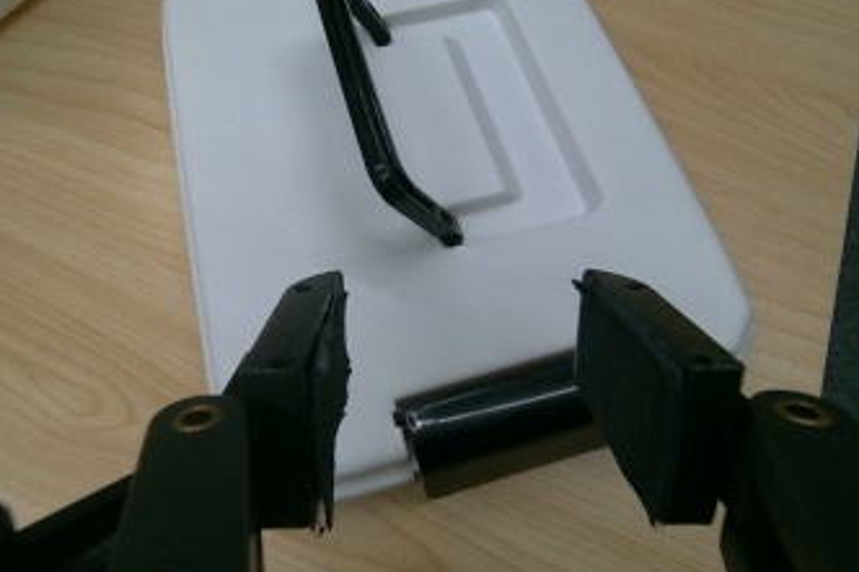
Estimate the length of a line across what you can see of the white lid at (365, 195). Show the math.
Physical size: about 17.2 cm
Edge pixels: (193, 260), (637, 95)
Apparent size = sqrt((637 - 193)^2 + (260 - 95)^2) = 474 px
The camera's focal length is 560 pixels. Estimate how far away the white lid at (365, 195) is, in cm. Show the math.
Depth = focal length * physical size / apparent size = 560 * 17.2 / 474 = 20.3 cm
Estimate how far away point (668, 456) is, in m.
0.072
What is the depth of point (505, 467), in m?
0.164
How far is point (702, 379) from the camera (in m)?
0.068
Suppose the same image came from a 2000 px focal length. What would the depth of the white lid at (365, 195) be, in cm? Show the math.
Depth = focal length * physical size / apparent size = 2000 * 17.2 / 474 = 72.6 cm
